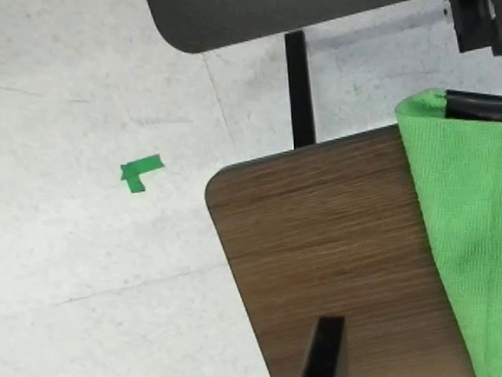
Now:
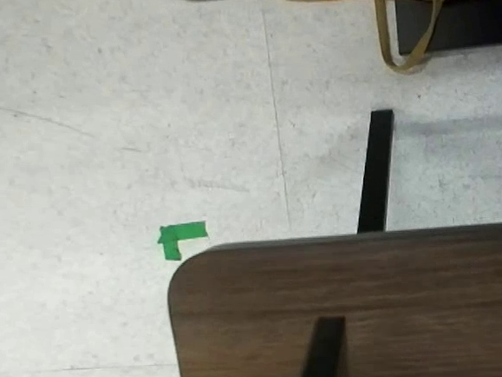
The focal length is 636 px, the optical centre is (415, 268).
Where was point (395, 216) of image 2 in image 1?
[322, 122]
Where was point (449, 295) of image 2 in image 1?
[359, 170]
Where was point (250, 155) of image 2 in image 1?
[186, 89]
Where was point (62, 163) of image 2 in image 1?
[18, 123]
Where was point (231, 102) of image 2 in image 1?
[158, 44]
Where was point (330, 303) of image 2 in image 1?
[298, 185]
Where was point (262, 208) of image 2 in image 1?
[206, 134]
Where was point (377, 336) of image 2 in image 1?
[326, 198]
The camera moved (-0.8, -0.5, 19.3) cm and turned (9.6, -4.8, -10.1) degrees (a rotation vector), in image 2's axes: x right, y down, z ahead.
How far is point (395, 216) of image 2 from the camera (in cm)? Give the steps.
Same point in image 1: (322, 122)
Lens distortion: small
With the camera's turn undone = (322, 122) rotated by (-9.6, 4.8, 10.1) degrees = (394, 222)
Parallax in y = 222 - 216 = 6 px, too small to triangulate
Depth by eye: about 90.7 cm
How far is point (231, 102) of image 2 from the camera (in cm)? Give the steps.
Same point in image 1: (158, 44)
Lens distortion: small
With the camera's turn undone = (158, 44) rotated by (-9.6, 4.8, 10.1) degrees = (259, 128)
Parallax in x = 259 - 231 = 28 px
Pixels from centre = 259 - 415 = -156 px
Depth = (focal length * move right - pixels from centre * move ahead) / parallax = (636 * (-0.8) - (-156) * 19.3) / 28 = (-508.8 - (-3010.8)) / 28 = 2502 / 28 = 89.4 cm
